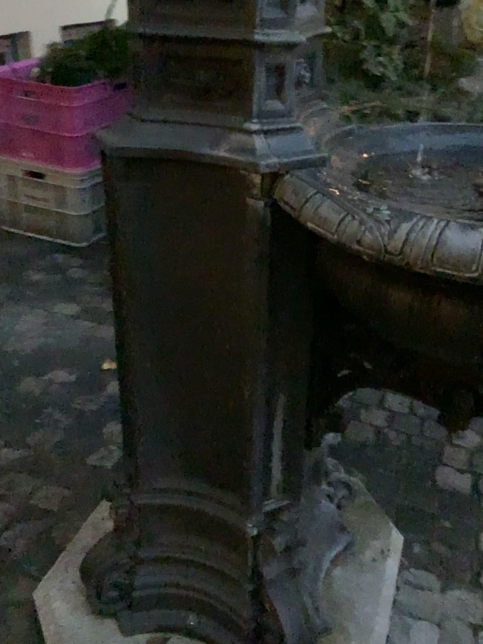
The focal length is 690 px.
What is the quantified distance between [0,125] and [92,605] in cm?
229

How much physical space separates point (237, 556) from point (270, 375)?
41 cm

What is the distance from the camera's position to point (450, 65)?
8.68 feet

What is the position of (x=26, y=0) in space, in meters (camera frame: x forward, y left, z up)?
(4.20, 1.31, 1.97)

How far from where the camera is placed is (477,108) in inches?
93.2

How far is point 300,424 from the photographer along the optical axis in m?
1.25

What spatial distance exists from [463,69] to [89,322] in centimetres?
175

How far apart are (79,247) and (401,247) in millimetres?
2503

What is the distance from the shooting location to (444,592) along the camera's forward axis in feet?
5.29

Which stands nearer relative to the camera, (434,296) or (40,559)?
(434,296)

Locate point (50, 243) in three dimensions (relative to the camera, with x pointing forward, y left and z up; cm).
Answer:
(312, 86, 35)

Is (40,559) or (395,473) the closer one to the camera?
(40,559)

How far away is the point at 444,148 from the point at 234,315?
474 mm

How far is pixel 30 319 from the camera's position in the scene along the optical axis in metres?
2.58

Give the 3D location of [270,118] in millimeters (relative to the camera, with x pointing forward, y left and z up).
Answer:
(979, -41, 291)

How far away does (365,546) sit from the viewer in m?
1.55

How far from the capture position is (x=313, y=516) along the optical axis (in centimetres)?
150

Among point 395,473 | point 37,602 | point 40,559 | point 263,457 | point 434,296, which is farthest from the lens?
point 395,473

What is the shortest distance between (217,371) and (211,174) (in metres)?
0.34

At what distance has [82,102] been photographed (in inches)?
116

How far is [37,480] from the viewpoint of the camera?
1.86m

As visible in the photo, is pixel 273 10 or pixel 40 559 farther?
pixel 40 559

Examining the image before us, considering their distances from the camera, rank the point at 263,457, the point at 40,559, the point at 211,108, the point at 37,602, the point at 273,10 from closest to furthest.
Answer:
the point at 273,10 < the point at 211,108 < the point at 263,457 < the point at 37,602 < the point at 40,559
